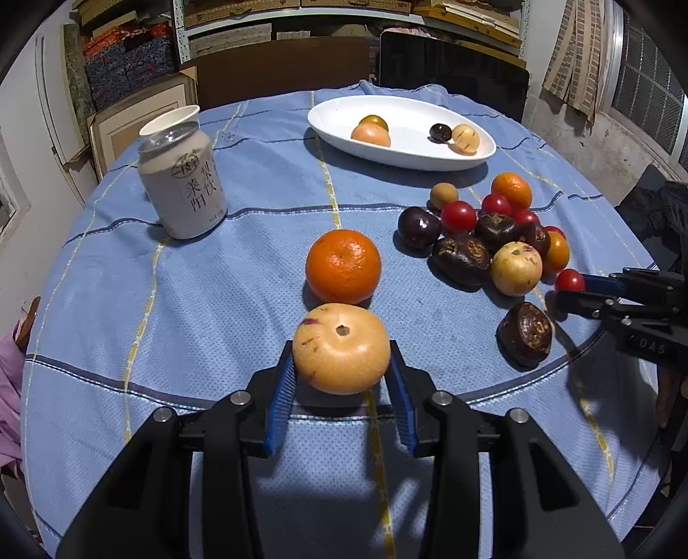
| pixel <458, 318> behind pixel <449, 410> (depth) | 9.3 centimetres |
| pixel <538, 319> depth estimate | 13.6 centimetres |
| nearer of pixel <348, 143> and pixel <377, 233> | Pixel <377, 233> |
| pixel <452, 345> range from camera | 15.2 centimetres |
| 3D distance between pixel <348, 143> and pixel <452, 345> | 21.2 centimetres |
